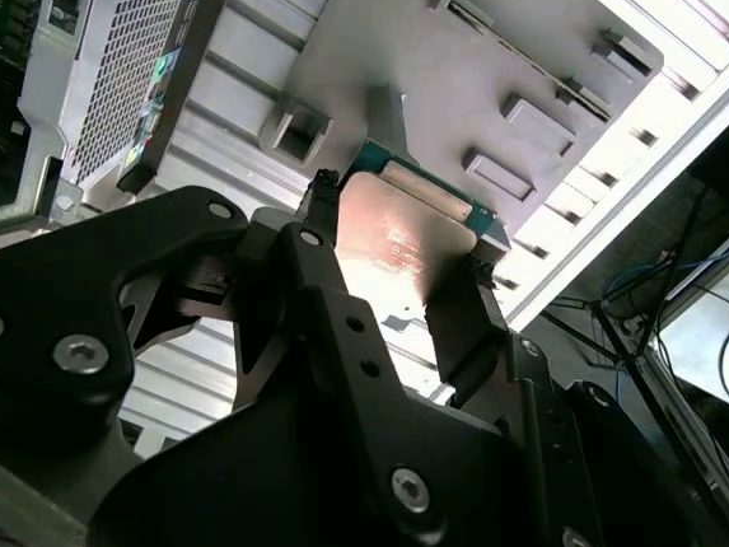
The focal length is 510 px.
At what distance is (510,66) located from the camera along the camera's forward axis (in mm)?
351

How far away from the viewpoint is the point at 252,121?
38.2cm

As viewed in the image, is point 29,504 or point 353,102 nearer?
point 29,504

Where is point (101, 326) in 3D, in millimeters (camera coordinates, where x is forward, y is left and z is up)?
(67, 36, -7)

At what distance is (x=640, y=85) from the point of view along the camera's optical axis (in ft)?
1.166

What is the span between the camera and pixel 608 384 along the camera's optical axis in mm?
1689

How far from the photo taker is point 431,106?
0.367 metres

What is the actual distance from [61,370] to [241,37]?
0.343m

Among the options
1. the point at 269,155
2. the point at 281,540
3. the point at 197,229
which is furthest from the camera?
the point at 269,155

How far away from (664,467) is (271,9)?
0.347 metres

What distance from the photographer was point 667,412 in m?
1.042

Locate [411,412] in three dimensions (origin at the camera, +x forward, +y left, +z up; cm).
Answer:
(7.4, -0.7, -2.0)

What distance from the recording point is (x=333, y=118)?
0.374 m

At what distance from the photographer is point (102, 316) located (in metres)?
0.069

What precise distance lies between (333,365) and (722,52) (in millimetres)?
408

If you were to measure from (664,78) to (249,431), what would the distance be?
40.4 cm

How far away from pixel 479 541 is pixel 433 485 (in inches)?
0.43

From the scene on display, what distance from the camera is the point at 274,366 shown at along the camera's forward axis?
0.305 feet

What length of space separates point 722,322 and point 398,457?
1609mm

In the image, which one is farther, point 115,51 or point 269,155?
point 269,155

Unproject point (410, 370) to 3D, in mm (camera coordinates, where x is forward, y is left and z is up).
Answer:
(522, -47, -101)

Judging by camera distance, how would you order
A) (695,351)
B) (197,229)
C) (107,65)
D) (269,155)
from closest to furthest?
(197,229), (107,65), (269,155), (695,351)

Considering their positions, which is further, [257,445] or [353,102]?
[353,102]
